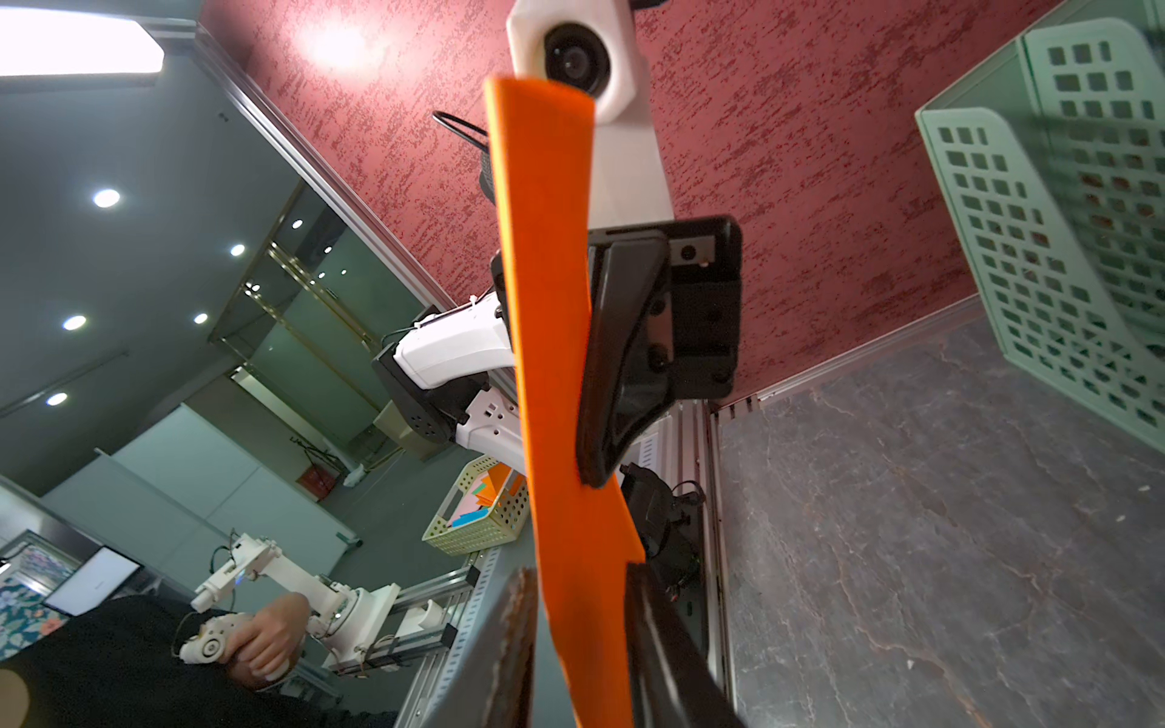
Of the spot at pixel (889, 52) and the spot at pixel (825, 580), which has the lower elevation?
The spot at pixel (825, 580).
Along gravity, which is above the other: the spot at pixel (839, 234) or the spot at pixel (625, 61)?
The spot at pixel (625, 61).
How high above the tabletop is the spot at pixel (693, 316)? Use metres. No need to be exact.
Around 0.36 metres.
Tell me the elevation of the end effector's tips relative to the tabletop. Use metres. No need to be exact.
Around 0.37 metres.
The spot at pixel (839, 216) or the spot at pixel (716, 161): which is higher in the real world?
The spot at pixel (716, 161).
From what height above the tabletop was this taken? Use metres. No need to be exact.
Around 0.44 metres.
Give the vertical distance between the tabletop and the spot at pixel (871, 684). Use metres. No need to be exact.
Around 0.00 metres.
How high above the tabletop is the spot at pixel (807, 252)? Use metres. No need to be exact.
Around 0.13 metres.
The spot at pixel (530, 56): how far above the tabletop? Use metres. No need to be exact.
Around 0.46 metres.
